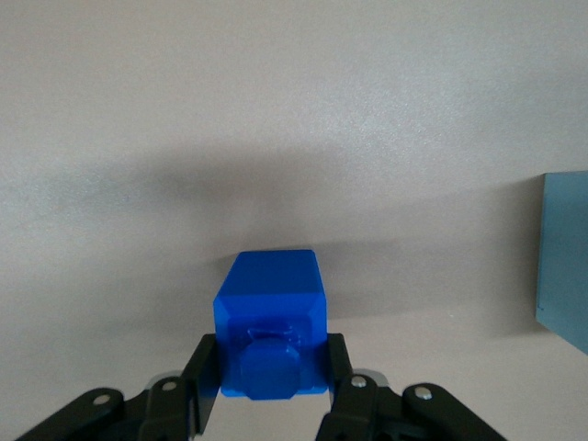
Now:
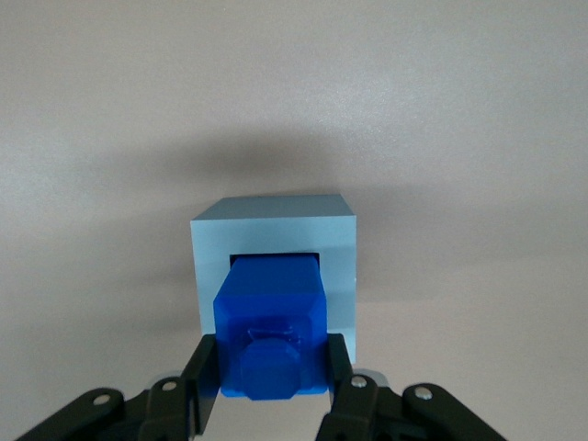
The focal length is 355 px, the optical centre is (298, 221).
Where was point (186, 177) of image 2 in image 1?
[497, 149]
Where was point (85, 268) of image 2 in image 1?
[343, 277]
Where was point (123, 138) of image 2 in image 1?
[420, 97]
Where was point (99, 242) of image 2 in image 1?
[367, 240]
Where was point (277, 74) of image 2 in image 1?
out of view
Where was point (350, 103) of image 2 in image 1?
out of view
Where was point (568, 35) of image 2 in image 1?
out of view
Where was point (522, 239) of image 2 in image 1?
out of view
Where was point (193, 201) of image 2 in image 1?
[503, 182]
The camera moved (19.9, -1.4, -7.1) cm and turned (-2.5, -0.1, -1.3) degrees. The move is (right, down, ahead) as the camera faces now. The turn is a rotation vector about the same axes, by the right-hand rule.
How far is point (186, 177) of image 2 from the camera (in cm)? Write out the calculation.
Same point in image 1: (497, 149)
Lens distortion: small
Corrected for the turn = (497, 149) rotated by (2.5, 0.1, 1.3) degrees = (502, 137)
Shift in x = 502 − 186 = 316 px
Pixels from centre = 502 − 298 = 204 px
Depth = (focal length × move right − pixels from centre × move ahead) / shift = (355 × 19.9 − 204 × (-7.1)) / 316 = (7064.5 − (-1448.4)) / 316 = 8512.9 / 316 = 26.9 cm
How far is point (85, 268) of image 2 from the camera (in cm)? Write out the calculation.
Same point in image 1: (343, 277)
Lens distortion: small
Corrected for the turn = (343, 277) rotated by (2.5, 0.1, 1.3) degrees = (342, 262)
Shift in x = 342 − 85 = 257 px
Pixels from centre = 342 − 298 = 44 px
Depth = (focal length × move right − pixels from centre × move ahead) / shift = (355 × 19.9 − 44 × (-7.1)) / 257 = (7064.5 − (-312.4)) / 257 = 7376.9 / 257 = 28.7 cm
